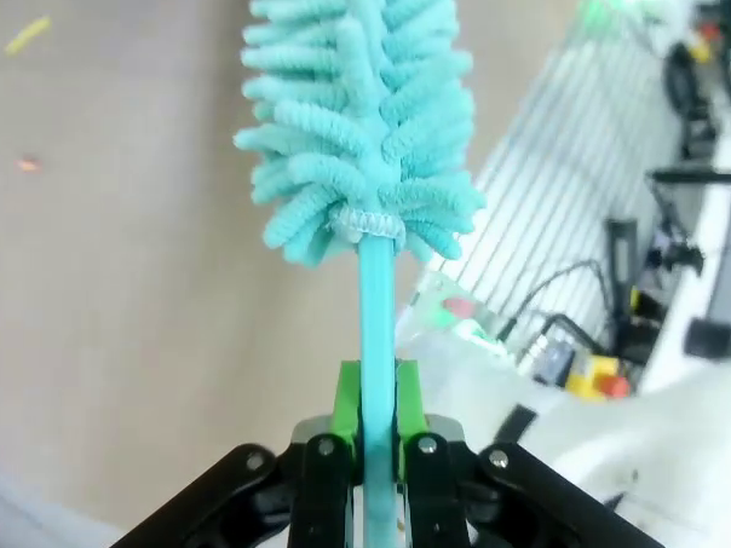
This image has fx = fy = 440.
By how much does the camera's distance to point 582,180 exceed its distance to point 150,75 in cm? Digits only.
37.7
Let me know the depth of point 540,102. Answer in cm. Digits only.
54.5
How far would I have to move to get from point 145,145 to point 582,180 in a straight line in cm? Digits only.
59.1
